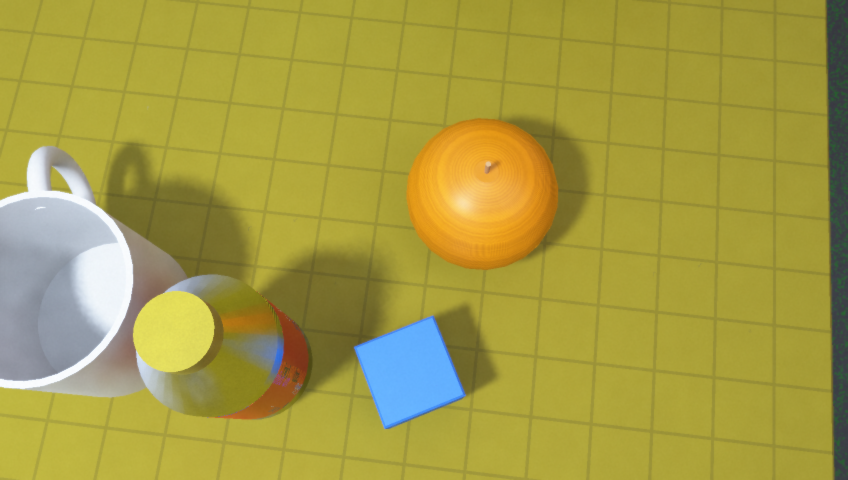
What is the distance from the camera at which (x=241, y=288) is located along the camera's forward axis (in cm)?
31.8

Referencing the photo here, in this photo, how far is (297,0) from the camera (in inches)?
18.35

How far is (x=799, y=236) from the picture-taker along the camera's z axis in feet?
1.398

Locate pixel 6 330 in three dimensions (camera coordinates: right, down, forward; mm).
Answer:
(-212, 46, 379)

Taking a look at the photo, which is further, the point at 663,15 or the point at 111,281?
the point at 663,15

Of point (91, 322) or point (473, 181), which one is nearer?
point (473, 181)

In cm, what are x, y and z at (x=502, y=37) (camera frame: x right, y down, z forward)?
(4.8, -12.4, 45.9)

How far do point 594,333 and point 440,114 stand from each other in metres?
0.156

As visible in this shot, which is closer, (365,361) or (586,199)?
(365,361)

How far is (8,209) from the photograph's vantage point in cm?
34.5

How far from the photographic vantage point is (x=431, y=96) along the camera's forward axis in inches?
17.69

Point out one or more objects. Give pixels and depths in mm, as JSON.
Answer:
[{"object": "block", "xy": [409, 372], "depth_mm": 367}, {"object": "bottle", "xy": [221, 350], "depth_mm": 291}]

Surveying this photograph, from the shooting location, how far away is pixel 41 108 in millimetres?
450

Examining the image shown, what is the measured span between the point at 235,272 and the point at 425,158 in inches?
5.19

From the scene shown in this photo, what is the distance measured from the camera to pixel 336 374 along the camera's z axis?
409 mm

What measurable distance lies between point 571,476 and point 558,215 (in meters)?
0.143

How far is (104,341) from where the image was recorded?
12.76 inches
